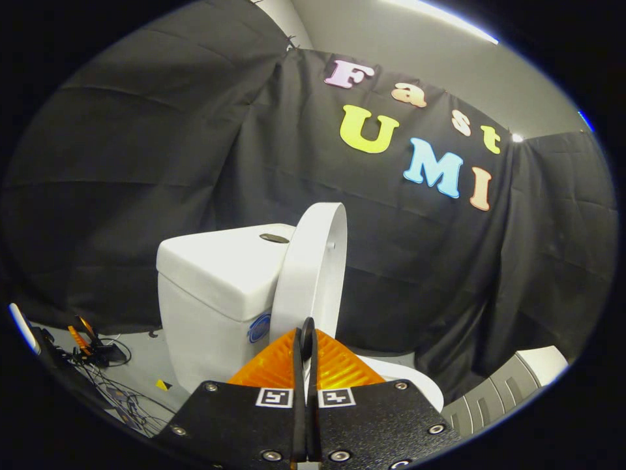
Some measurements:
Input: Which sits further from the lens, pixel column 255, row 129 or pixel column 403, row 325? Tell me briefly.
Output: That's pixel column 403, row 325.
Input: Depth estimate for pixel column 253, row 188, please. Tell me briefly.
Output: The depth is 40.5 inches.
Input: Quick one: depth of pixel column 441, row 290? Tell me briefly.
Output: Close to 43.0 inches.
